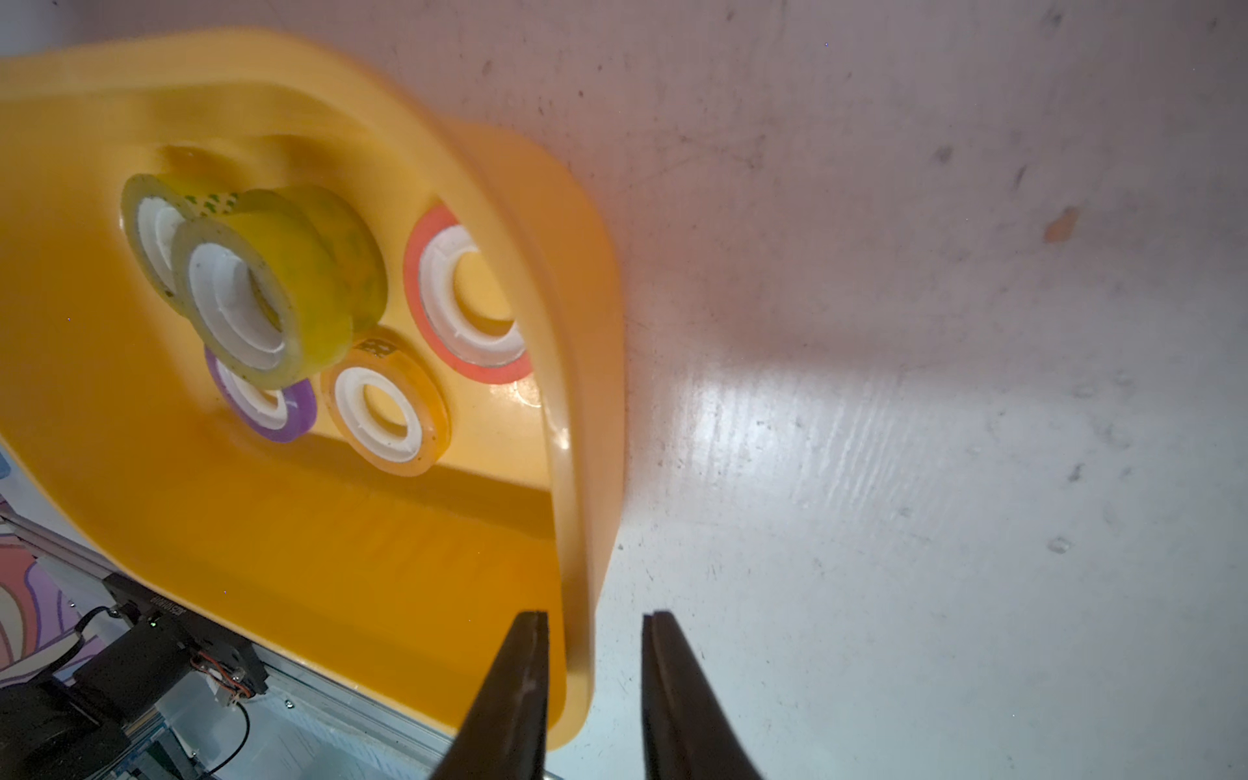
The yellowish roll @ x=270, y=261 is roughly 0.05 m across.
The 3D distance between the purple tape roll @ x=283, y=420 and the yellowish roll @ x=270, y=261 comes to 0.10 m.
